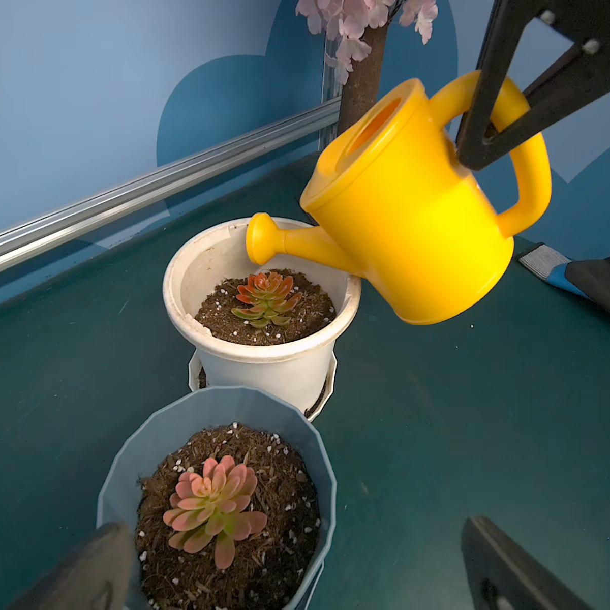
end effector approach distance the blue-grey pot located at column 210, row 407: 14 centimeters
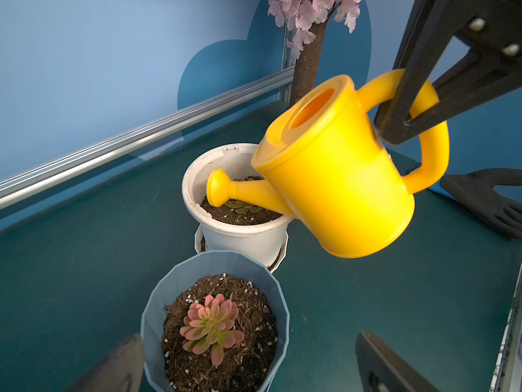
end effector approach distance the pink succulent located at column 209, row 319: 9 centimeters
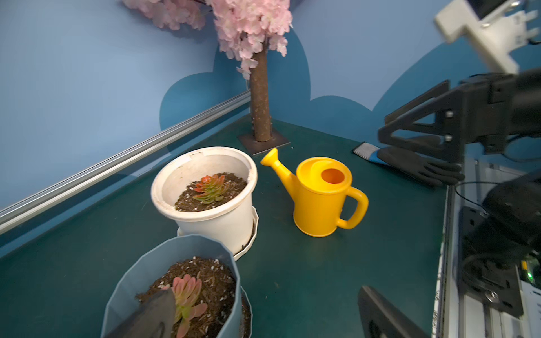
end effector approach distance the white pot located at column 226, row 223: 16 centimeters
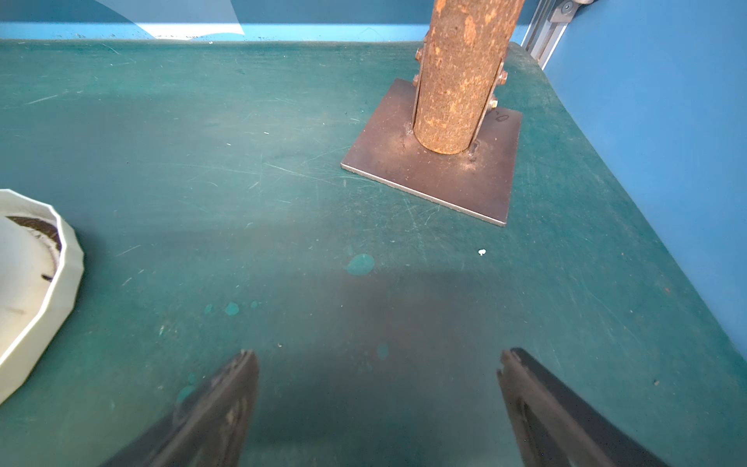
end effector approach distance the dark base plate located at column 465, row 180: 17 centimeters
